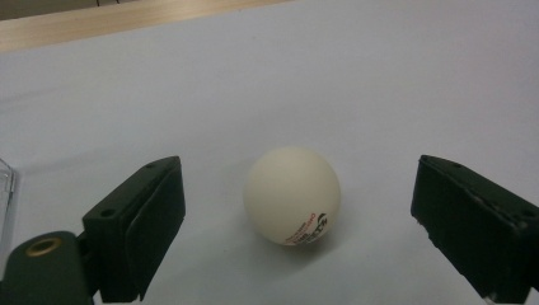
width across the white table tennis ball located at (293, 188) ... 3.8 cm
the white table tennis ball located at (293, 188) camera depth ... 10.0 cm
